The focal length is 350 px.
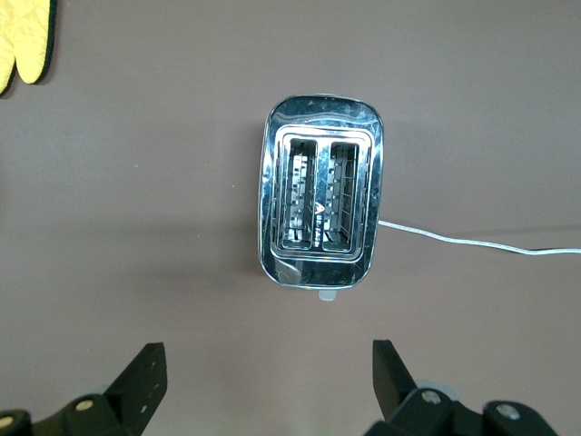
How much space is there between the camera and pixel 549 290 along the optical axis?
0.65 metres

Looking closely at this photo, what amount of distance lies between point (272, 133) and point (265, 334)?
39.4 cm

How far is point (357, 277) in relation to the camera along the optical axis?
1.508 feet

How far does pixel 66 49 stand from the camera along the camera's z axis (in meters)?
0.59

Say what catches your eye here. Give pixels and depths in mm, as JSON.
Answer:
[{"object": "toaster", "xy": [320, 204], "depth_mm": 449}]

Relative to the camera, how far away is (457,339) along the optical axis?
0.66m

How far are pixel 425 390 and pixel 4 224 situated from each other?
76.9 centimetres

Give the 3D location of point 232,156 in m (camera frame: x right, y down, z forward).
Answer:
(-0.105, -0.110, 0.617)

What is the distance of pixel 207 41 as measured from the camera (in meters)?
0.59

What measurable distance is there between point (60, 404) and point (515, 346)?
0.88m

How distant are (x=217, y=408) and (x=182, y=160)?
477 mm

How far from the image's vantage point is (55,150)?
613 mm

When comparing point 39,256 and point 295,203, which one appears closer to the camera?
point 295,203

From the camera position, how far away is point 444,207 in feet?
2.07

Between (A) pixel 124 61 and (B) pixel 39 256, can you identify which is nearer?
(A) pixel 124 61

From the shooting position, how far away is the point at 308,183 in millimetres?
477

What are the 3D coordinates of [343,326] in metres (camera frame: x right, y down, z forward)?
(0.095, 0.201, 0.658)

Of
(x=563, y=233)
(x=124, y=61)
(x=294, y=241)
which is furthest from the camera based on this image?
(x=563, y=233)
